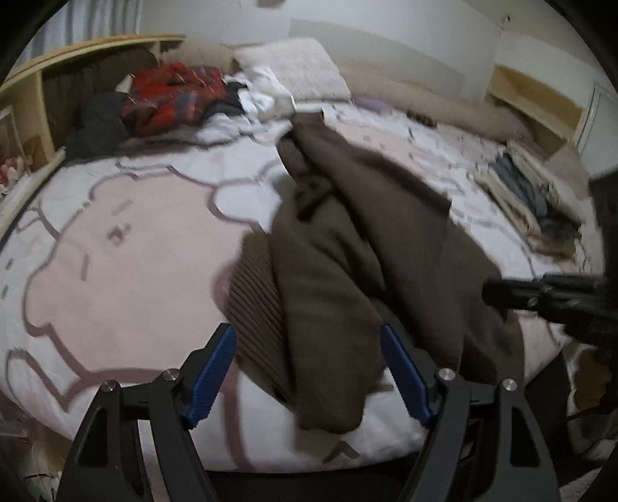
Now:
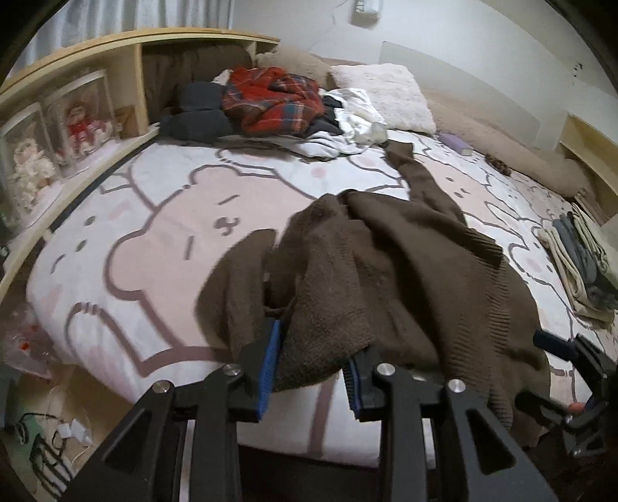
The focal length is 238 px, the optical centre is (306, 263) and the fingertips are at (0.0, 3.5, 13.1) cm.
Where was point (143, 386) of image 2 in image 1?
[70, 420]
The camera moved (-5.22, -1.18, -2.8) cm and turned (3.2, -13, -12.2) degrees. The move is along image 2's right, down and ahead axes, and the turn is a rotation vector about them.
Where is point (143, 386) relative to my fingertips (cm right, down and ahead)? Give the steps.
Match in image 1: (70, 420)
Lens distortion: too large to triangulate
Depth ≈ 14.0 cm
Right of the camera ≈ -13.3 cm
Down from the camera ≈ 10.0 cm
Offset = (right, down, depth) - fingertips = (-13.3, 10.0, 14.0) - (0.0, 3.5, 13.1) = (-13.3, 6.5, 0.9) cm
Would closing now pinch that exact spot? no
